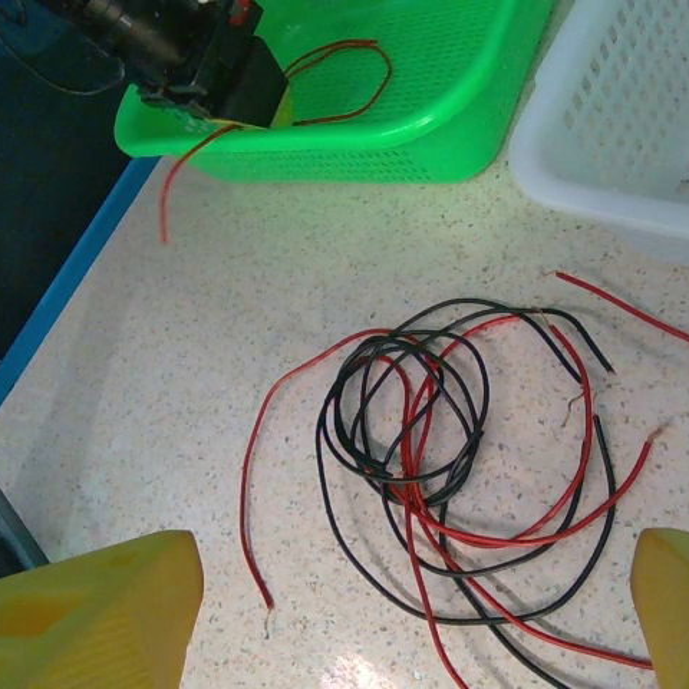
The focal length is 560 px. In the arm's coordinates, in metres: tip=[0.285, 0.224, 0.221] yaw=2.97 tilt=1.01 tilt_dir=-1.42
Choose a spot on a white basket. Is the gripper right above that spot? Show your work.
White basket: pixel (636, 139)
Going straight down, the gripper lands at: (618, 608)
Gap right in the picture: about 0.055 m
Gap up in the picture: about 0.227 m
Picture right, in the arm's axes = (cos(yaw), sin(yaw)) = (cos(2.97), sin(2.97)) = (-0.985, 0.171)
Picture up, in the arm's axes = (-sin(yaw), cos(yaw)) = (-0.171, -0.985)
Move = gap right * picture right + gap up * picture up = 0.055 * (-0.985, 0.171) + 0.227 * (-0.171, -0.985) = (-0.093, -0.214) m
New position = tip + move = (0.285, 0.224) + (-0.093, -0.214) = (0.192, 0.010) m
Distance to move = sqrt((-0.093)^2 + (-0.214)^2) = 0.233 m
Lined up (within 0.02 m)? 0.233 >= 0.02, so no
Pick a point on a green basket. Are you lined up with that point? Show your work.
Green basket: pixel (422, 122)
Going straight down, the gripper lands at: (618, 608)
Gap right in the picture: about -0.046 m
Gap up in the picture: about 0.238 m
Picture right, in the arm's axes = (cos(yaw), sin(yaw)) = (cos(2.97), sin(2.97)) = (-0.985, 0.171)
Picture up, in the arm's axes = (-sin(yaw), cos(yaw)) = (-0.171, -0.985)
Move = gap right * picture right + gap up * picture up = -0.046 * (-0.985, 0.171) + 0.238 * (-0.171, -0.985) = (0.005, -0.242) m
New position = tip + move = (0.285, 0.224) + (0.005, -0.242) = (0.290, -0.018) m
Distance to move = sqrt(0.005^2 + (-0.242)^2) = 0.242 m
Lined up (within 0.02 m)? 0.242 >= 0.02, so no
